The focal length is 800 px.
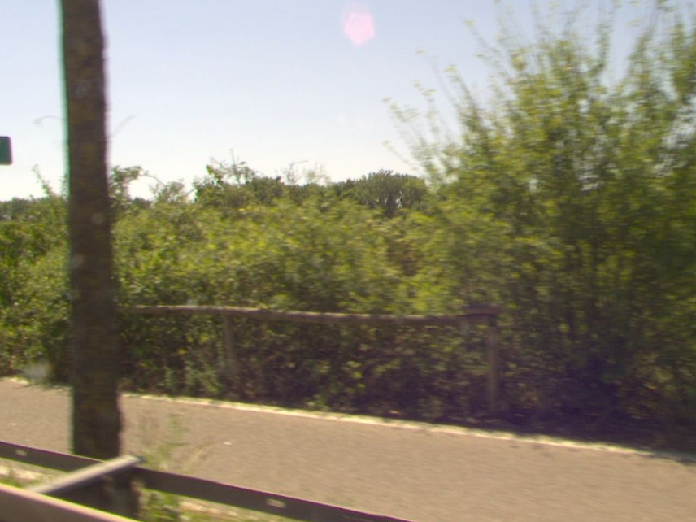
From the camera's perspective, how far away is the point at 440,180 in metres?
6.09

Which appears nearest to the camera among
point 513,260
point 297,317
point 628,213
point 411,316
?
point 628,213

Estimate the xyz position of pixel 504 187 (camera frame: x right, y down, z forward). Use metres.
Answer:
(1.16, -0.52, 5.78)

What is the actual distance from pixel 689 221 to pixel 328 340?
3.13 metres

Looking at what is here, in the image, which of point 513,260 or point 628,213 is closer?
point 628,213

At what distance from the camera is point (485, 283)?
233 inches

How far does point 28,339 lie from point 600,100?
21.7 feet

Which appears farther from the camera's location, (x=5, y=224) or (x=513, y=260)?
(x=5, y=224)

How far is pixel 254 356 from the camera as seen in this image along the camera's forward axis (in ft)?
24.0

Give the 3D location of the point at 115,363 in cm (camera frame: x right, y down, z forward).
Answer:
(-99, 42, 357)

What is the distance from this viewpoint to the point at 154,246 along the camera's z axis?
327 inches

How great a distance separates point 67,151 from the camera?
351 cm

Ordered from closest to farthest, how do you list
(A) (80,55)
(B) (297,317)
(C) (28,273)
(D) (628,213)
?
(A) (80,55) → (D) (628,213) → (B) (297,317) → (C) (28,273)

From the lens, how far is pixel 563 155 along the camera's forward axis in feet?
17.5

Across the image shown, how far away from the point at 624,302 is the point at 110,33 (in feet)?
11.5

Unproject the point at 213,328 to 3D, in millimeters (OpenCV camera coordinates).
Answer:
(-1275, 623, 7931)

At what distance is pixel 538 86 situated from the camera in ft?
18.3

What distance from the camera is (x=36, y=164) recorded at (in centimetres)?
1024

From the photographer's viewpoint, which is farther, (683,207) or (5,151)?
(5,151)

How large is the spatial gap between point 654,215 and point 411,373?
84.2 inches

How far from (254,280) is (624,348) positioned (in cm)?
364

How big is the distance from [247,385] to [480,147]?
2.71 m

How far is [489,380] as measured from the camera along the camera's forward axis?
5.80 m
